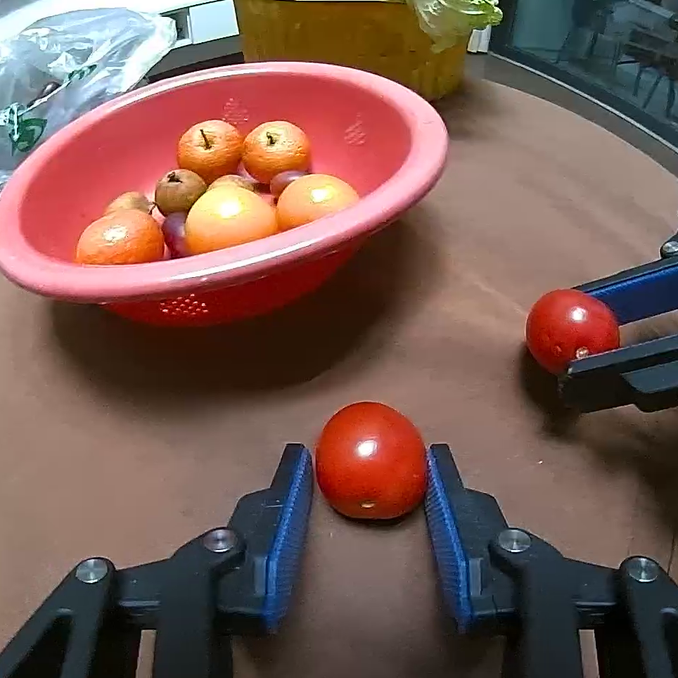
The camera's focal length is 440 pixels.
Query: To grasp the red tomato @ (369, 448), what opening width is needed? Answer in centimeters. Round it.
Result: About 3 cm.
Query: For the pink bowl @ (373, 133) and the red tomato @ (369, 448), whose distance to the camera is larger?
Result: The pink bowl.
